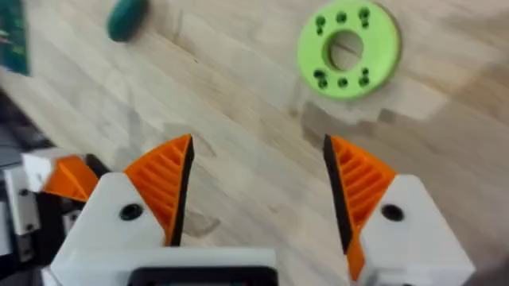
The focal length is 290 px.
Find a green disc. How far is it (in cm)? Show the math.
Location: (355, 16)
Edge pixels: (298, 49), (398, 49)
Span in pixels = 398 - 298 = 100 px
True span ≈ 9.1 cm
Distance = focal length * true span / span in pixels = 290 * 9.1 / 100 = 26.4 cm
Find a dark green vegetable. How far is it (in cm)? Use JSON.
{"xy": [126, 18], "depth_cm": 41.5}
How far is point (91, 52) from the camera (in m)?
0.530
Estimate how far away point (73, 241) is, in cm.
11.9
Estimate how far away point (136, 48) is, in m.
0.458
